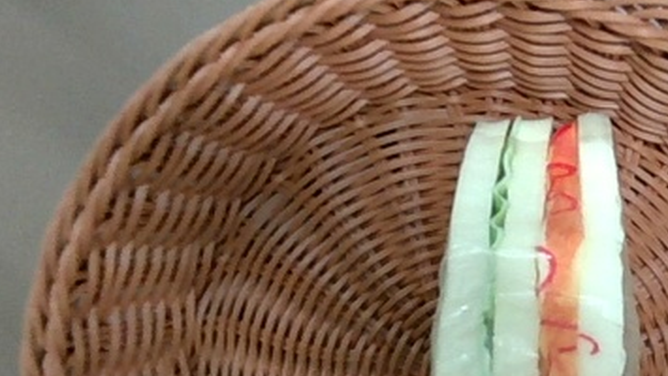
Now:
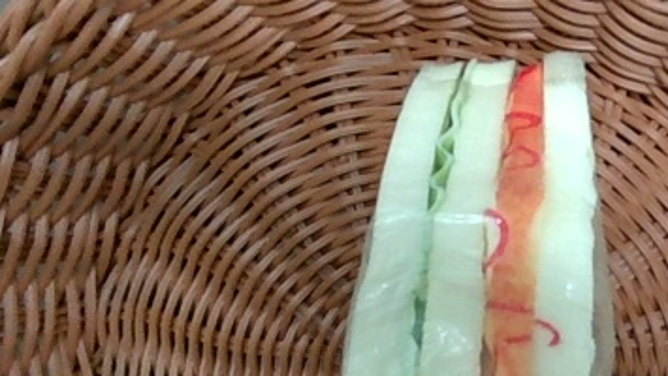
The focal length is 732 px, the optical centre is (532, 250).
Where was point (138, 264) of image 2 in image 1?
[230, 283]
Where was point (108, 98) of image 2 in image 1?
[217, 149]
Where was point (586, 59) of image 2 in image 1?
[610, 115]
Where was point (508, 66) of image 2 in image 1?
[548, 123]
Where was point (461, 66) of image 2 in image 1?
[509, 123]
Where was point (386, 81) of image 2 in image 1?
[443, 132]
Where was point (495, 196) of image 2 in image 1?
[545, 236]
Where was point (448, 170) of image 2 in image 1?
[505, 213]
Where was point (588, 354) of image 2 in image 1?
[620, 360]
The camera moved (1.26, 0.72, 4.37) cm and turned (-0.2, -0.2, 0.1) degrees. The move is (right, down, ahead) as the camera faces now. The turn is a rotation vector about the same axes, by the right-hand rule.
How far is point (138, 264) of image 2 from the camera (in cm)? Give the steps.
In image 1: (230, 283)
Lens distortion: small
With the camera's turn undone = (230, 283) rotated by (0.2, 0.2, -0.1) degrees = (233, 281)
Parallax in x = 233 - 138 = 95 px
Pixels from centre = 233 - 532 = -299 px
Depth = (focal length × move right - pixels from centre × move ahead) / parallax = (732 × 1.26 - (-299) × 4.37) / 95 = (922.32 - (-1306.63)) / 95 = 2228.95 / 95 = 23.5 cm
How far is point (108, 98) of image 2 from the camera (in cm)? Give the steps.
In image 1: (217, 149)
Lens distortion: small
With the camera's turn undone = (217, 149) rotated by (0.2, 0.2, -0.1) degrees = (220, 147)
Parallax in x = 220 - 108 = 112 px
Pixels from centre = 220 - 532 = -312 px
Depth = (focal length × move right - pixels from centre × move ahead) / parallax = (732 × 1.26 - (-312) × 4.37) / 112 = (922.32 - (-1363.44)) / 112 = 2285.76 / 112 = 20.4 cm
